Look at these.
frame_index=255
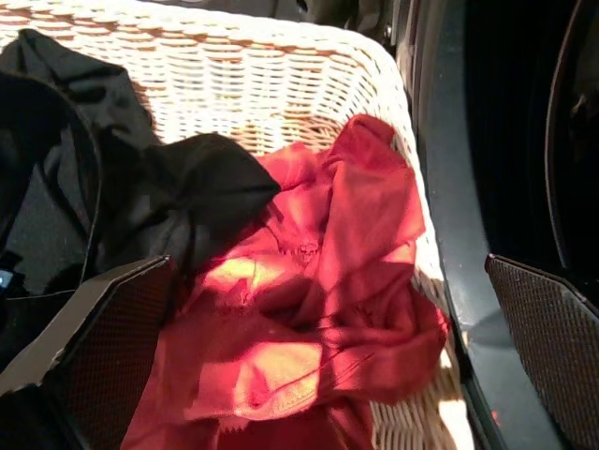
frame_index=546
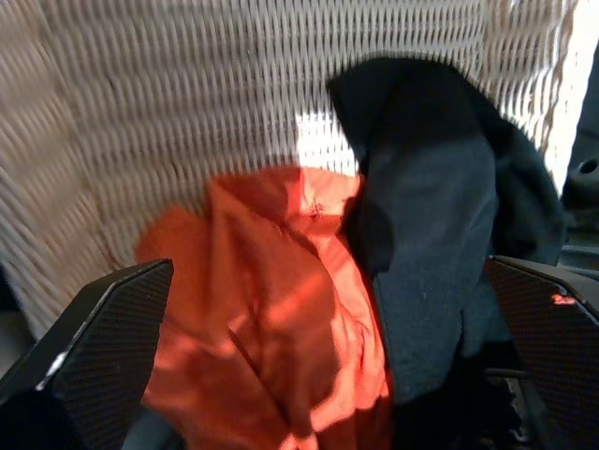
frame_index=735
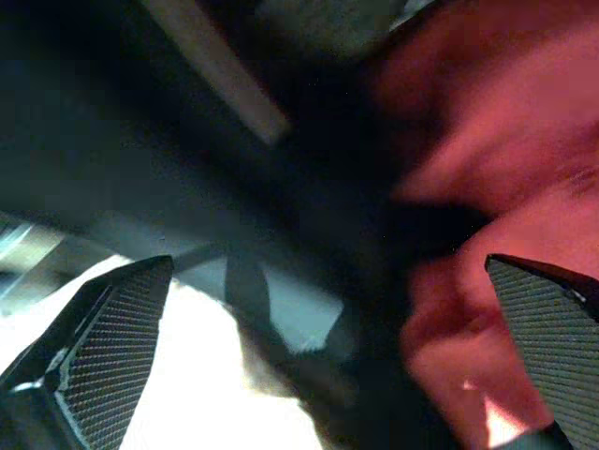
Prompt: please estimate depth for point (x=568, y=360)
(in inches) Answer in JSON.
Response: {"result_in": 2}

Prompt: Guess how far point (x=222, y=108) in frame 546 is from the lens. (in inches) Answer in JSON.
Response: {"result_in": 7}

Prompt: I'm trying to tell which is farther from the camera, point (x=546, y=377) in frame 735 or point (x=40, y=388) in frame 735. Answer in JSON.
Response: {"result": "point (x=546, y=377) in frame 735"}

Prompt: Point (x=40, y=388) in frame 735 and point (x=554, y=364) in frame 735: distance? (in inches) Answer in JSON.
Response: {"result_in": 3}

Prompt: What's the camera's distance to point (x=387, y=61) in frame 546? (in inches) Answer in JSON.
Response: {"result_in": 8}

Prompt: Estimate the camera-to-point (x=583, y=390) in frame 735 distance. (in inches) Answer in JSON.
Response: {"result_in": 2}

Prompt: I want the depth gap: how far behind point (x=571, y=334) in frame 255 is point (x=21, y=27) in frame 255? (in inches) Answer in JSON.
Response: {"result_in": 6}

